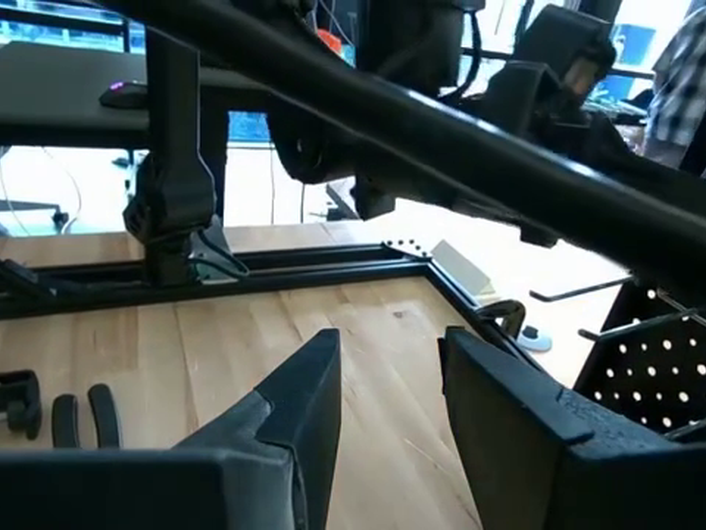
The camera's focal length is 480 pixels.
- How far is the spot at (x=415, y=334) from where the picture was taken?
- Approximately 60.2 centimetres.
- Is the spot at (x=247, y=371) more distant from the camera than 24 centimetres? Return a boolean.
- True
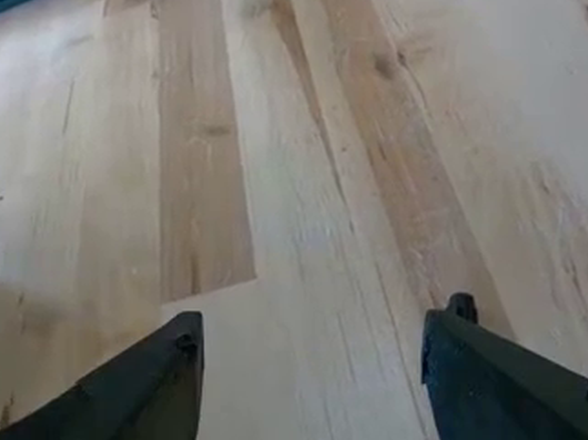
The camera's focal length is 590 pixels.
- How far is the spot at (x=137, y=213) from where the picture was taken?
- Approximately 28.8 centimetres.
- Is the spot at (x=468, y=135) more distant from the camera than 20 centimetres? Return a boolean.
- True
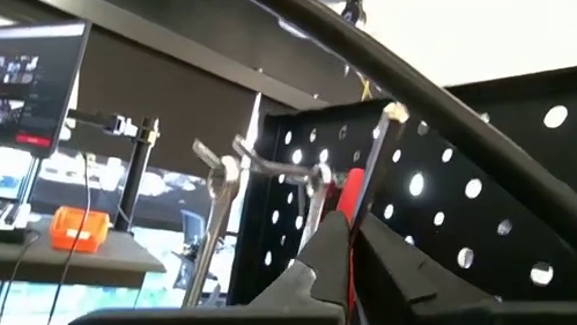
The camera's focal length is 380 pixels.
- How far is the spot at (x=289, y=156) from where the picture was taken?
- Approximately 23.1 centimetres.
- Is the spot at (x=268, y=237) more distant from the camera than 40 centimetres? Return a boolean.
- False
